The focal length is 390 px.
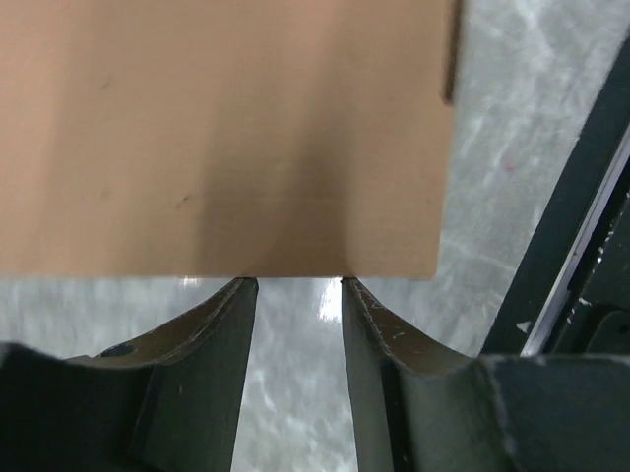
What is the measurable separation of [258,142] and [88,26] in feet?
0.216

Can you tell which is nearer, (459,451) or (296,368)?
(459,451)

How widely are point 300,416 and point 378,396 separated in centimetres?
16.9

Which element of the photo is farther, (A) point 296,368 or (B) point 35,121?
(A) point 296,368

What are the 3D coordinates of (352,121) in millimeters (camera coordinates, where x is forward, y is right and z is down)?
(132, 13, -40)

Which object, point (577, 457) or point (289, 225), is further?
point (289, 225)

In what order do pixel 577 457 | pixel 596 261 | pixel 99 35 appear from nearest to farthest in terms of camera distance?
pixel 577 457 < pixel 99 35 < pixel 596 261

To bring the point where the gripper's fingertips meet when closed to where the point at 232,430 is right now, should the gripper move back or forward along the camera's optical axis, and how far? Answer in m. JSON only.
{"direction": "back", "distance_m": 0.036}

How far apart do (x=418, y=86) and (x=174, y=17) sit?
84mm

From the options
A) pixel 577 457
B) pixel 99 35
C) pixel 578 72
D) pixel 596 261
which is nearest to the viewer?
pixel 577 457

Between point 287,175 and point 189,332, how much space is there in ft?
0.217

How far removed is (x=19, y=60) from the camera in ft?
0.415

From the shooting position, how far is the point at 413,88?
13.2 centimetres

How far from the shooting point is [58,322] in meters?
0.198

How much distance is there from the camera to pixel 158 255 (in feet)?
0.453

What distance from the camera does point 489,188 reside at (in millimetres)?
199

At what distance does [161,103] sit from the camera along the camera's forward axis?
0.128 m

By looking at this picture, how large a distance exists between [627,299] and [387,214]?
175 millimetres

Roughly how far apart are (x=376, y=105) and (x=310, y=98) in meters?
0.023

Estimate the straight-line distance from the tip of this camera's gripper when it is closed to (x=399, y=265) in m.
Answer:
0.040

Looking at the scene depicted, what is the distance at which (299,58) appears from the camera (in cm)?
12.6

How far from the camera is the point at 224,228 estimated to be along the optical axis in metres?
0.136

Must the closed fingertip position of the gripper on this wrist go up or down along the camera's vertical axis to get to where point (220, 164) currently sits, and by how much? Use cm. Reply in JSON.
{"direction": "up", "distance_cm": 4.3}

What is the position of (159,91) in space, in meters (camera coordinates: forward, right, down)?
(0.127, -0.051, -0.049)

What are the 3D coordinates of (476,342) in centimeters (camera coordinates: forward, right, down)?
(22.1, 9.4, 6.0)

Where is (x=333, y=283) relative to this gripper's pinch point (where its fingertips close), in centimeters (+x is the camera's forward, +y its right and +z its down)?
(5.6, 1.6, 0.6)

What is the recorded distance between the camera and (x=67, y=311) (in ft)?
0.645
